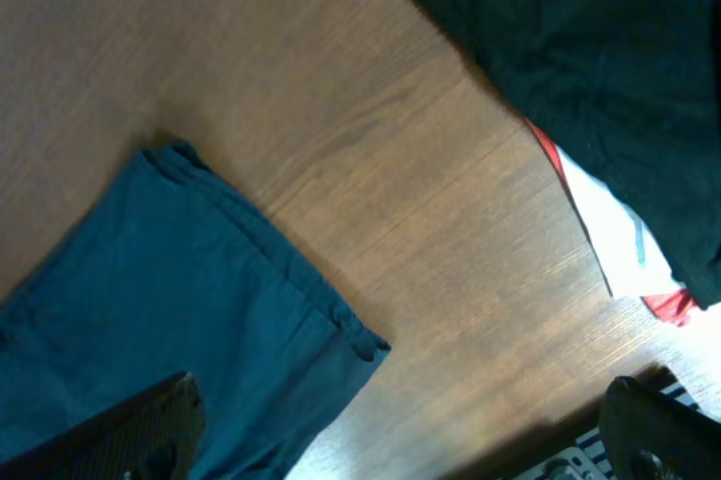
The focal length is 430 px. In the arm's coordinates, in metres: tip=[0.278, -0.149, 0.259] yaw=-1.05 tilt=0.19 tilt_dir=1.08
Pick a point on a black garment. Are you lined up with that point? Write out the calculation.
Black garment: pixel (674, 88)
Going straight down, the gripper lands at: (438, 194)
Offset right in the image: about 0.161 m
Offset up in the image: about 0.081 m
Image right, in the arm's axes = (cos(yaw), sin(yaw)) = (cos(-1.05), sin(-1.05)) = (0.498, -0.867)
Image up, in the arm's axes = (-sin(yaw), cos(yaw)) = (0.867, 0.498)
Move = offset right * image right + offset up * image up = 0.161 * (0.498, -0.867) + 0.081 * (0.867, 0.498) = (0.150, -0.099) m
Goal = tip + move = (0.278, -0.149) + (0.150, -0.099) = (0.428, -0.248) m
Length of the move = sqrt(0.150^2 + (-0.099)^2) = 0.180 m
Lined up (within 0.02 m)? 0.180 >= 0.02, so no
